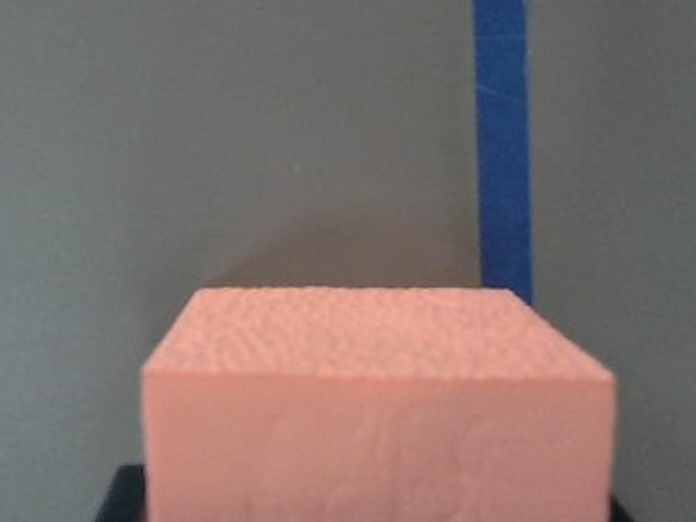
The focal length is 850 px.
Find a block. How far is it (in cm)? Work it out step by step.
Location: (378, 455)
Edge pixels: (145, 458), (612, 458)
Span in pixels = 612 - 145 = 467 px
Real span: about 5.9 cm
Distance from the camera = focal length * real span / span in pixels = 850 * 5.9 / 467 = 10.7 cm
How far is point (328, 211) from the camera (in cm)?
16.4
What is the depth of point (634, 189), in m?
0.162
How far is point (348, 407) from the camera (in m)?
0.106
